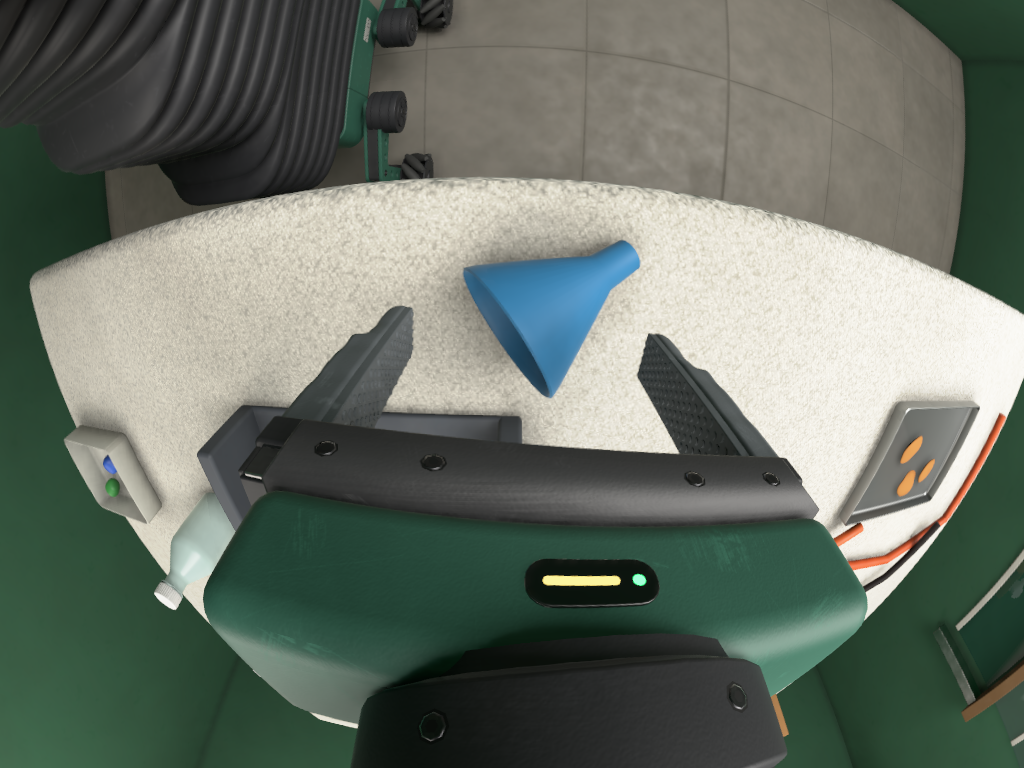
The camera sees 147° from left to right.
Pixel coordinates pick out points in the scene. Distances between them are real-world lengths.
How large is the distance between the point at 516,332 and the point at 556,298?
3.13 inches

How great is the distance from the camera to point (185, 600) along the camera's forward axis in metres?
1.261

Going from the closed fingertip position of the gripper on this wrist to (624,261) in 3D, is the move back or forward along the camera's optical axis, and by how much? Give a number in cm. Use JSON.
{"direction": "forward", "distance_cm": 6.4}

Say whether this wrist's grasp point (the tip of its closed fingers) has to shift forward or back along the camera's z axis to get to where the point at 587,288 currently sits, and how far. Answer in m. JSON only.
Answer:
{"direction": "forward", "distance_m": 0.049}

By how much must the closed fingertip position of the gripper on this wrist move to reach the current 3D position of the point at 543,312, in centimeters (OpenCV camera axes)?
(0.9, -1.9, 2.8)

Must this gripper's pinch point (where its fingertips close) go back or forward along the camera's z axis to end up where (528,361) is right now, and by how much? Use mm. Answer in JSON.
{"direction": "forward", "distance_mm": 107}

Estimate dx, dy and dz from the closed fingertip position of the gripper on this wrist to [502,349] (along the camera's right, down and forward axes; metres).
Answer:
(-0.016, -0.007, 0.125)

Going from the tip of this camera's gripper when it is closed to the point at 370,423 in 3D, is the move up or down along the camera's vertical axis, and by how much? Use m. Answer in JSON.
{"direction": "down", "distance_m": 0.033}

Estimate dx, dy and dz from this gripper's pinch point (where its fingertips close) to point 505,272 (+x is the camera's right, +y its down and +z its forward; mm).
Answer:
(-12, -44, 35)

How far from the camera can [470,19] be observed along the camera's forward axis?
0.697 meters

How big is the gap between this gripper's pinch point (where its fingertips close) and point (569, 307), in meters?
0.052

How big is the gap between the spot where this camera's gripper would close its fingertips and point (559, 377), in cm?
5.3

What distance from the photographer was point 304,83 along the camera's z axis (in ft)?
1.293

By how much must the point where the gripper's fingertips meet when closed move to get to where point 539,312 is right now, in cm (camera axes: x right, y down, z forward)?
(0.6, -1.9, 2.7)

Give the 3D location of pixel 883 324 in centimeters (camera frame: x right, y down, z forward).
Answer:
(39.2, -6.3, 28.7)

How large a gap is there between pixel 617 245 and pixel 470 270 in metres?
0.103

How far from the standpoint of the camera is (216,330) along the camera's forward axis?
0.299 meters

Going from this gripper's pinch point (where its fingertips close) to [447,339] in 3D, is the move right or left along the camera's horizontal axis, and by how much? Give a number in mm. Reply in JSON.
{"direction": "left", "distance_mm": 59}

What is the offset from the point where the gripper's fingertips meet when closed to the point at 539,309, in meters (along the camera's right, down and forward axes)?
(0.006, -0.021, 0.027)

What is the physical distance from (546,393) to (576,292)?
0.070 metres
